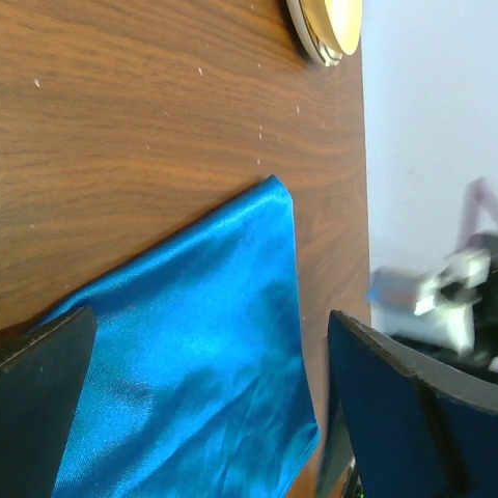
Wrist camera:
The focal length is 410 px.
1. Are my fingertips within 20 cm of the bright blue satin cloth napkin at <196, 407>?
yes
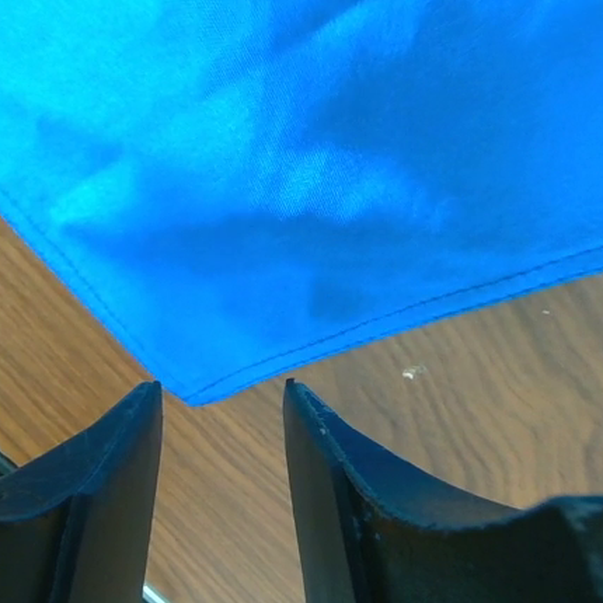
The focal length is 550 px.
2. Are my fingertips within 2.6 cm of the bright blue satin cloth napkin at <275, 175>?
no
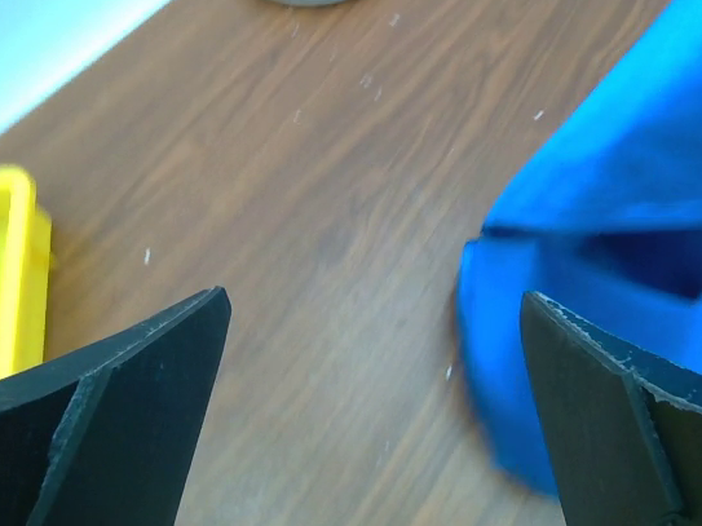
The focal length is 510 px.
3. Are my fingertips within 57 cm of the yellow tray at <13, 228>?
yes
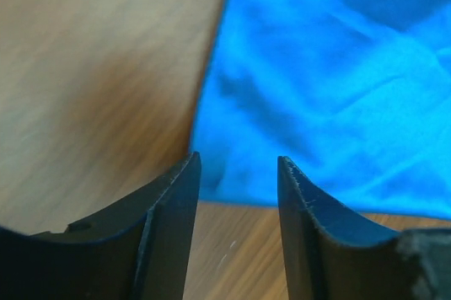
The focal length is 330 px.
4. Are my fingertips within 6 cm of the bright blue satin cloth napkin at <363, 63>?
no
